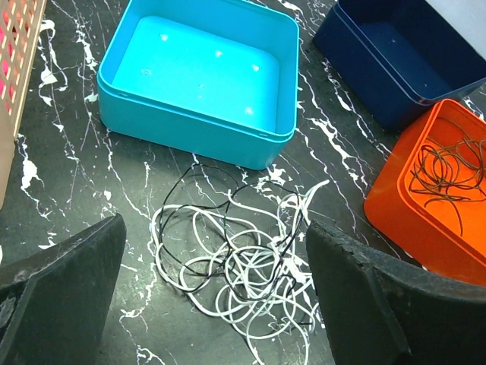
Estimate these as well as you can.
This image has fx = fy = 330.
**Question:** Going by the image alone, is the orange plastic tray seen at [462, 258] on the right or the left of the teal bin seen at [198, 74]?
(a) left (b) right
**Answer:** b

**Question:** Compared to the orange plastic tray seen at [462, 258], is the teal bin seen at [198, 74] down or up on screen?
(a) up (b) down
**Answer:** a

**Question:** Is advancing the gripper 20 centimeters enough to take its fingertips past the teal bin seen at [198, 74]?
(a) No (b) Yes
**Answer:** a

